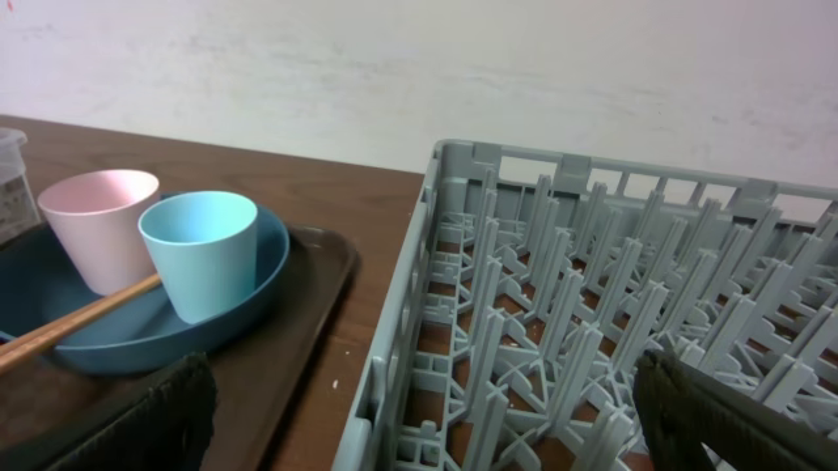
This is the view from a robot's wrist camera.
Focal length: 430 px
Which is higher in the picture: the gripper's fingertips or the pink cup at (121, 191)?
In the picture, the pink cup at (121, 191) appears higher than the gripper's fingertips.
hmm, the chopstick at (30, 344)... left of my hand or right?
The chopstick at (30, 344) lies to the gripper's left.
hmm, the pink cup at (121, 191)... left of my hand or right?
The pink cup at (121, 191) lies to the gripper's left.
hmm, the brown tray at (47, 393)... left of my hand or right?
The brown tray at (47, 393) lies to the gripper's left.
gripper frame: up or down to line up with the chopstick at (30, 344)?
In the gripper's own frame, the vertical direction toward the chopstick at (30, 344) is down.
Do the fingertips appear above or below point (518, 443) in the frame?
The fingertips appear above point (518, 443) in the frame.
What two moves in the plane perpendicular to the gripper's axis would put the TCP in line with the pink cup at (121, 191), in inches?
The sideways and vertical offset from the gripper's axis to the pink cup at (121, 191) is 9.5 inches left and 1.6 inches down.
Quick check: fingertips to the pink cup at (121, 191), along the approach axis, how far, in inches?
Along the gripper's pointing direction, the pink cup at (121, 191) lies ahead of the fingertips by 9.9 inches.
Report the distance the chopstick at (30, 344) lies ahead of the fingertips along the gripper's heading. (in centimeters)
The along-axis distance from the fingertips to the chopstick at (30, 344) works out to 10.7 centimeters.
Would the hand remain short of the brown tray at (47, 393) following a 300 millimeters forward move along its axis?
no
